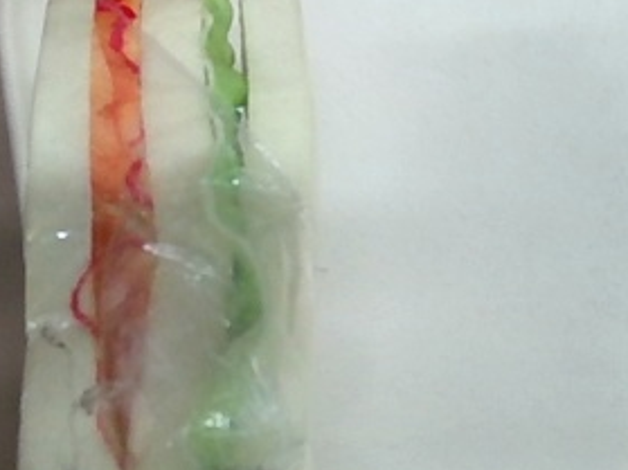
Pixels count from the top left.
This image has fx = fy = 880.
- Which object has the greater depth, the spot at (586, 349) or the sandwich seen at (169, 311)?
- the spot at (586, 349)
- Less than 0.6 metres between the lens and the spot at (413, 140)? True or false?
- true
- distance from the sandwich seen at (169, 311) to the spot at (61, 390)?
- 0.02 metres
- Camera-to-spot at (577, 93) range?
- 0.29 metres
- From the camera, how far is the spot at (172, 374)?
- 0.12 metres
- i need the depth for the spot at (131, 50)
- 0.16 metres
